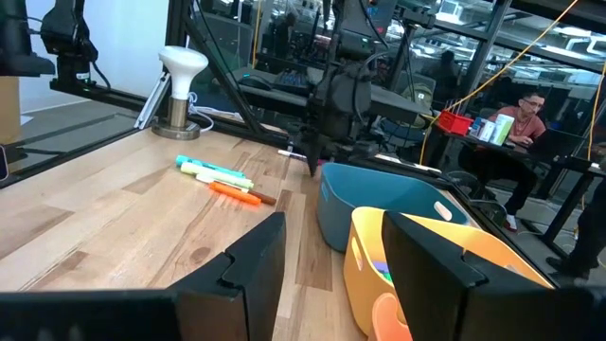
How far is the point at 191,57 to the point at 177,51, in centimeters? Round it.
roughly 3 centimeters
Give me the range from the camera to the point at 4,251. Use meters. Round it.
roughly 0.28 meters
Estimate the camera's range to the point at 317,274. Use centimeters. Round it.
roughly 36 centimeters
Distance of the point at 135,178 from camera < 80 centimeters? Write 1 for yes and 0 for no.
1
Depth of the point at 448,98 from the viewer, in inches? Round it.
roughly 129 inches
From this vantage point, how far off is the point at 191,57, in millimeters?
roughly 596 millimeters
